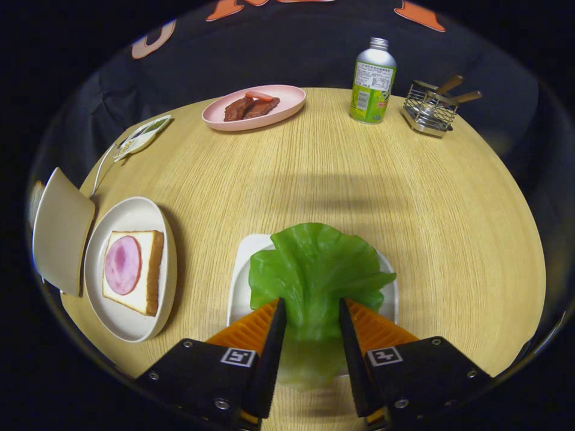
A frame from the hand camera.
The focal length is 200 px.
**Question:** What's the depth of the white tray seen at <239, 281> in this frame?
A) 32.6 cm B) 16.3 cm C) 65.3 cm D) 8.1 cm
**Answer:** B

**Question:** What's the depth of the wooden table seen at <434, 209> in this frame?
A) 18.4 cm B) 59.4 cm C) 33.0 cm D) 106.6 cm
**Answer:** A

**Question:** What's the depth of the surface at <389, 191> in this frame?
A) 4.9 cm B) 10.0 cm C) 20.6 cm D) 42.3 cm
**Answer:** C

**Question:** What's the depth of the leafy greens seen at <314, 270> in this frame?
A) 28.3 cm B) 14.2 cm C) 20.1 cm
**Answer:** B

